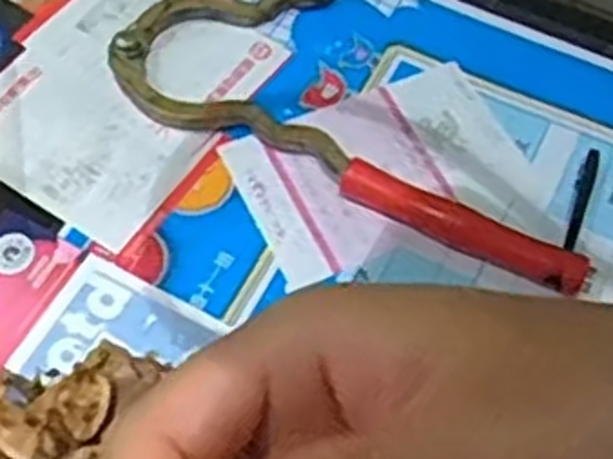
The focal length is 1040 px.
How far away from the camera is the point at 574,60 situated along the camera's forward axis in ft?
1.25

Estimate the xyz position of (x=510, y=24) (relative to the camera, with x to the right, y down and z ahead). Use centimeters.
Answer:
(7.6, -7.6, 38.8)

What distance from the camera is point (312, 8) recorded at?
38.4cm

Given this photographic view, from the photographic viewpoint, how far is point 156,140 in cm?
35.2

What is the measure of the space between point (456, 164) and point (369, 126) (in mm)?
32

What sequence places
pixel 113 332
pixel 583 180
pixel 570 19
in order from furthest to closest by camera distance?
pixel 570 19
pixel 583 180
pixel 113 332

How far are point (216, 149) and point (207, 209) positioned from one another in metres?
0.02

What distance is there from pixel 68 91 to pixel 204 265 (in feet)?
0.28

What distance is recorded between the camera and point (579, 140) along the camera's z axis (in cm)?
35.9

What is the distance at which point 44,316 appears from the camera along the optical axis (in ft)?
1.04

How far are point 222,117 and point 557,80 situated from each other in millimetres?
123

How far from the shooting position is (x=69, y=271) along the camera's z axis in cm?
32.6

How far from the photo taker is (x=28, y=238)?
0.33 meters

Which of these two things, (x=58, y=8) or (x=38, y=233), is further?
(x=58, y=8)

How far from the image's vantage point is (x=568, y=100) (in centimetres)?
37.1

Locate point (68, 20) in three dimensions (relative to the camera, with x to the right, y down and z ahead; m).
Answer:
(-0.087, -0.076, 0.377)

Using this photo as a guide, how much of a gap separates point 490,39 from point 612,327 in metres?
0.20

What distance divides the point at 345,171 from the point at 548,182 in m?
0.07

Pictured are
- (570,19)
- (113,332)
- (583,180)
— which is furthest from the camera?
(570,19)

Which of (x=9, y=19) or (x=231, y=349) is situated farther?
(x=9, y=19)

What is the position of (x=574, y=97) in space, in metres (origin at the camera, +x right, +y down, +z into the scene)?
(0.095, -0.047, 0.371)

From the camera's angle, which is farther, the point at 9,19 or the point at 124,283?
the point at 9,19

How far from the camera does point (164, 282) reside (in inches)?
12.83
